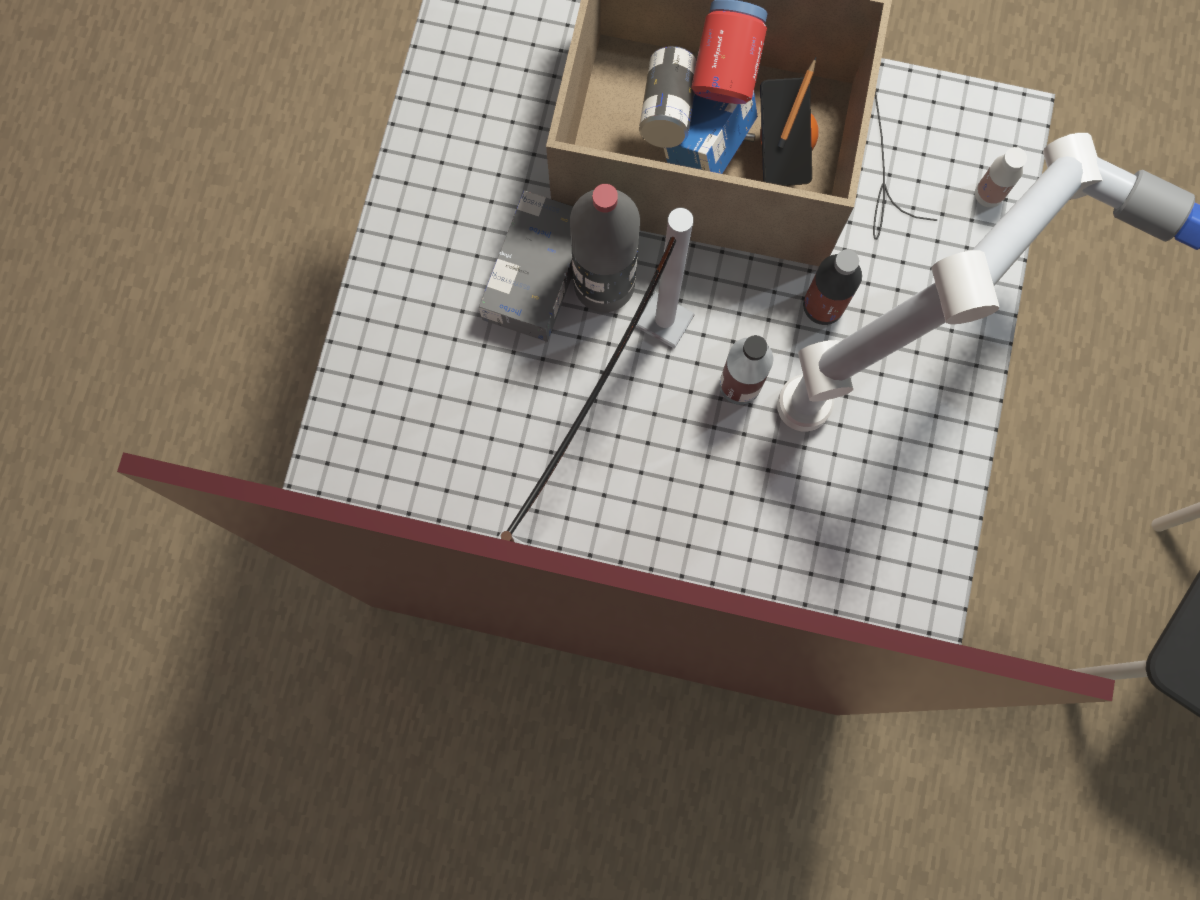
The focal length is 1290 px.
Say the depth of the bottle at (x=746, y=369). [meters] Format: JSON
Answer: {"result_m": 1.67}
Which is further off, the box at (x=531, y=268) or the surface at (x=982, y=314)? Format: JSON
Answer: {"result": "box at (x=531, y=268)"}
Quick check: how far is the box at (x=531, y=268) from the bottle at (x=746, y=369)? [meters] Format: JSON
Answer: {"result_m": 0.34}
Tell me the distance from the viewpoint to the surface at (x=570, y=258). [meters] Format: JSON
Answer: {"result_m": 1.80}
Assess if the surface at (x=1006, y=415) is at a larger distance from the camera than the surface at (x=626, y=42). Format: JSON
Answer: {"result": true}
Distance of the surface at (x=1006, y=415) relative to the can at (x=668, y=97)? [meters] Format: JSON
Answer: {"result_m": 1.36}
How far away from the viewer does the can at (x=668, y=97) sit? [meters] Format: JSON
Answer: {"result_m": 1.69}
